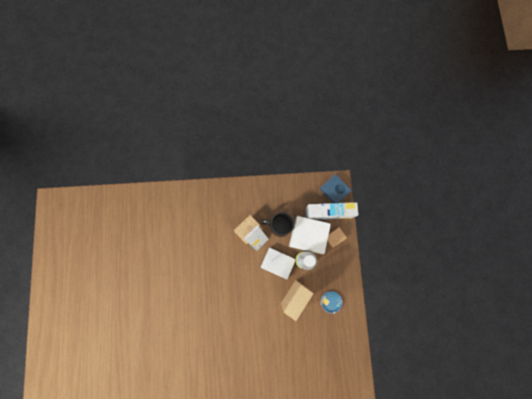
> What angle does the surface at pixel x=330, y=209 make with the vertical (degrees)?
90°
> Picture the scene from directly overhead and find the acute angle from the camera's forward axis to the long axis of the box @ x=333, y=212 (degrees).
87°
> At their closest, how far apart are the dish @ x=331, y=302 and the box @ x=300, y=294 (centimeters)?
5.7 centimeters
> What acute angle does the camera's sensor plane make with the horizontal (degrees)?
10°
